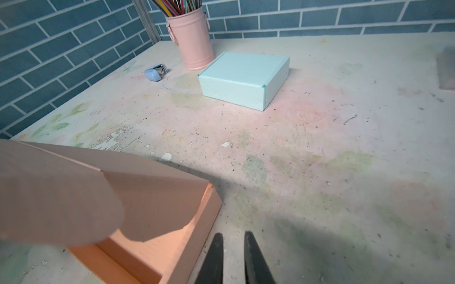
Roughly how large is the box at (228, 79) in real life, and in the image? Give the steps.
True size ≈ 16.8 cm
Edges: (198, 77), (282, 84)
Size in pixels = sqrt((282 - 198)^2 + (84 - 77)^2) = 84 px
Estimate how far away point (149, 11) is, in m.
0.675
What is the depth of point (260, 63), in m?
0.307
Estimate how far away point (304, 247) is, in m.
0.155
